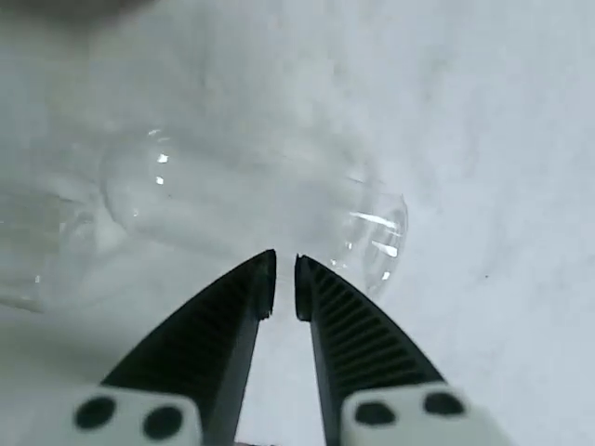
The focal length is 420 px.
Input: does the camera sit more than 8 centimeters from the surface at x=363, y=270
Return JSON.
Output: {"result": true}
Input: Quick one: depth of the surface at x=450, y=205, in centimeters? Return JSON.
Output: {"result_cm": 16.4}
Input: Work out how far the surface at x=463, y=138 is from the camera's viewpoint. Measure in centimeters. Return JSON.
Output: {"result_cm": 15.6}
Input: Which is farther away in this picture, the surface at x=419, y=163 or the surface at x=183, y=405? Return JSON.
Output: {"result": "surface at x=419, y=163"}
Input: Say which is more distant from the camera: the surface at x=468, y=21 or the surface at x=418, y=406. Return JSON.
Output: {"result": "surface at x=468, y=21"}
